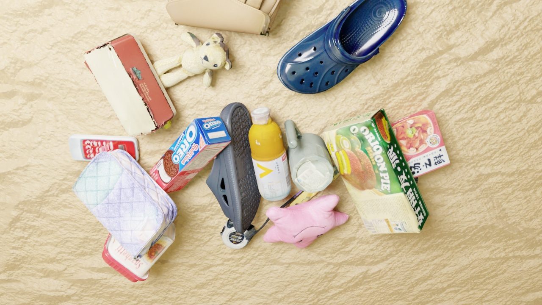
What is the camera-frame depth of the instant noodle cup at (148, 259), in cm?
83.9
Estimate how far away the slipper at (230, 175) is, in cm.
77.6
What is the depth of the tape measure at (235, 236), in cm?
87.4
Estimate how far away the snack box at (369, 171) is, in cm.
74.8
